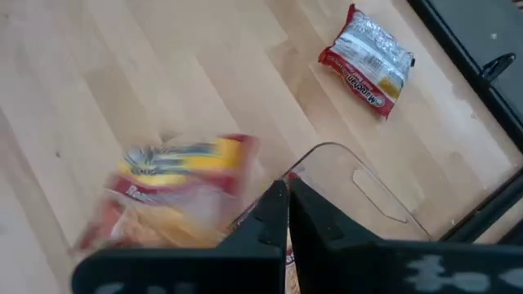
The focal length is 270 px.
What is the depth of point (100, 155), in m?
0.315
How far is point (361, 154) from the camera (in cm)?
37.3
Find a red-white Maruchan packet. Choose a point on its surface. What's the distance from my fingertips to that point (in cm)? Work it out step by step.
Where the fingertips would meet: at (286, 192), depth ≈ 10.9 cm
Red-white Maruchan packet: at (365, 55), depth ≈ 36.3 cm
Forward = object depth - fingertip depth = 36.3 - 10.9 = 25.4 cm
Right of the fingertips ≈ 13.4 cm
Down from the fingertips ≈ -14.4 cm
Total distance = √(forward² + right² + down²) = √(25.4² + 13.4² + (-14.4)²) = 32.1 cm
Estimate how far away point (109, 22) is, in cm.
35.9
